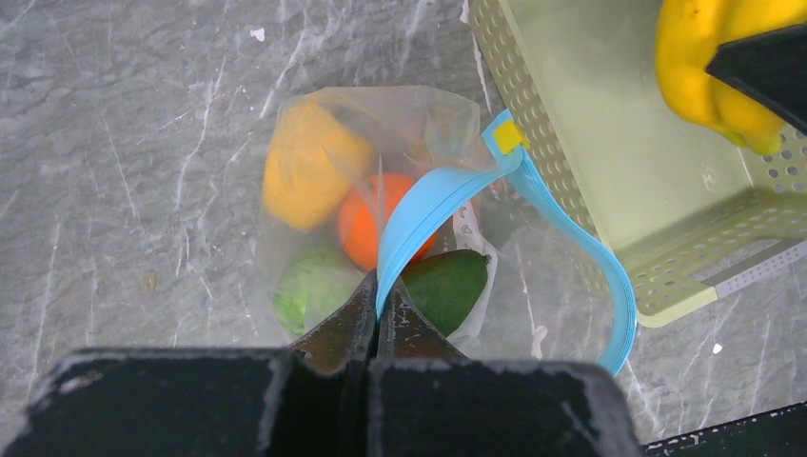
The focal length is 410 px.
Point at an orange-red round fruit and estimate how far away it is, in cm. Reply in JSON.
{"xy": [360, 223], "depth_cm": 29.1}
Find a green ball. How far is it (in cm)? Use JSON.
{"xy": [321, 278], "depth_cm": 28.6}
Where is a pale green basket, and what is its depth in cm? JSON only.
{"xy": [679, 197], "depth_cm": 37.7}
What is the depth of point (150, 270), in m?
0.34
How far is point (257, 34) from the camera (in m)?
0.34
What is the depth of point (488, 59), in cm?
34.4
